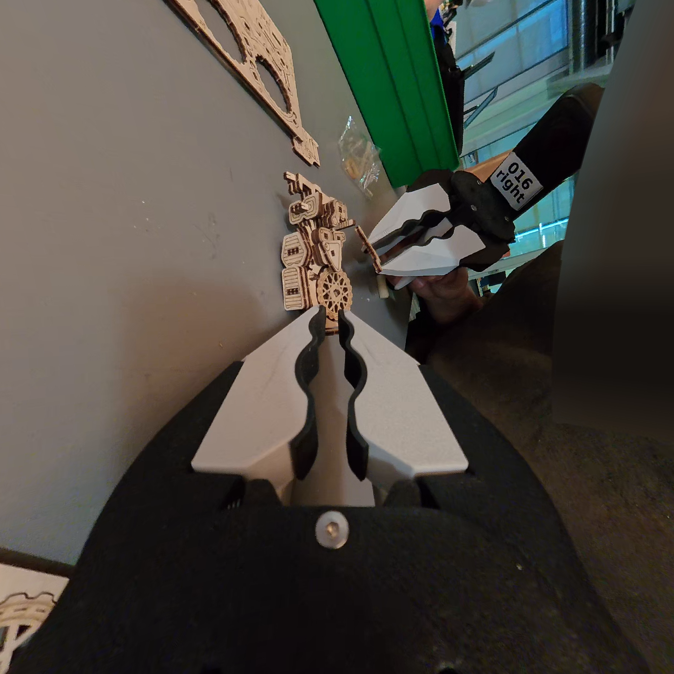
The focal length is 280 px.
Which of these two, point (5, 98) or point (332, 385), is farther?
point (332, 385)

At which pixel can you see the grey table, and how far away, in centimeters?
[109,218], 9.1 centimeters

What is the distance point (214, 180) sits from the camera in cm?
13.3

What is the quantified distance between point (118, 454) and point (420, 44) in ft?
1.513

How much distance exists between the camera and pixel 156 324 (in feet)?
0.319

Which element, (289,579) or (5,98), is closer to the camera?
(289,579)

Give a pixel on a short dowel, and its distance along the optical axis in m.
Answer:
[382,288], 0.301 m

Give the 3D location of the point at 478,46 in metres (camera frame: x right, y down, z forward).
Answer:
(2.213, -4.544, 4.429)

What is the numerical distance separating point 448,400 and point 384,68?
432mm

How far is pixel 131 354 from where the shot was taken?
0.089 m

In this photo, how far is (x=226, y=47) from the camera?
160 millimetres

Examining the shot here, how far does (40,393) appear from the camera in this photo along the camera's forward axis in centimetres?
7.0

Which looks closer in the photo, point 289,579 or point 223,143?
point 289,579

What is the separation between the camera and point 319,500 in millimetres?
154

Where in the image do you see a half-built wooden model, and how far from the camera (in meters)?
(315, 251), 0.155 meters

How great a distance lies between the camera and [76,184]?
85 mm

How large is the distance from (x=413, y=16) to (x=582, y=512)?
18.79 inches

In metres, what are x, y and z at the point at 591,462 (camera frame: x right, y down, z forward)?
(0.171, 0.084, 0.190)

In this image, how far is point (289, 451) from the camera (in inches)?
2.69

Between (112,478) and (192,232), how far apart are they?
92mm

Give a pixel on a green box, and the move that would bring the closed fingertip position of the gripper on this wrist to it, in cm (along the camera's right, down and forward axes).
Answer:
(394, 84), offset (7.1, -30.1, 19.9)
